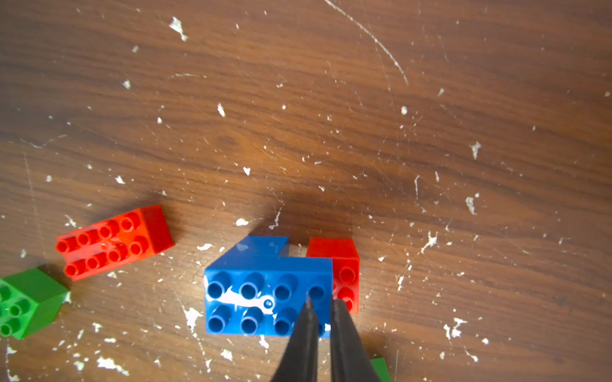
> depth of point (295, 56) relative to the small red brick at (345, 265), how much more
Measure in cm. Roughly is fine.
Roughly 3 centimetres
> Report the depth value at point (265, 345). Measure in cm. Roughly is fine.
Roughly 17 centimetres
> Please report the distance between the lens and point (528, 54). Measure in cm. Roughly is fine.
Roughly 14 centimetres
